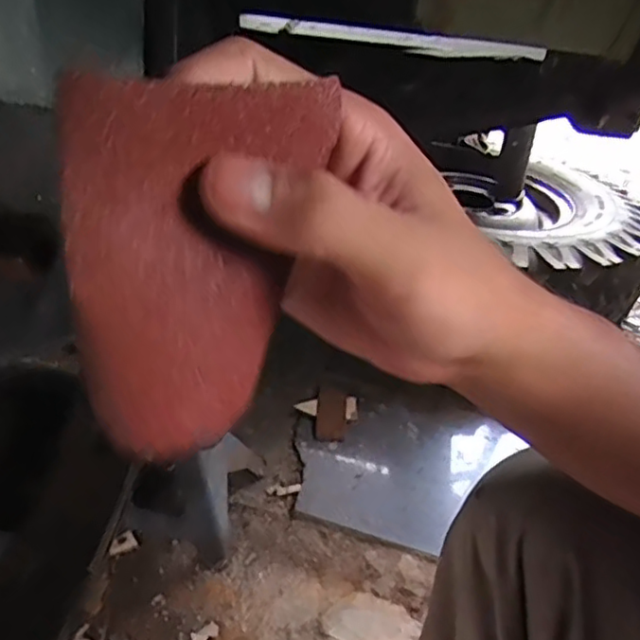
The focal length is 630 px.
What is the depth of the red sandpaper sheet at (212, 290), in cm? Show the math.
Edges: (169, 79), (169, 460)
Real size ~ 9.8 cm
Apparent size = 460 - 79 = 381 px
Distance = focal length * real size / apparent size = 630 * 9.8 / 381 = 16.2 cm
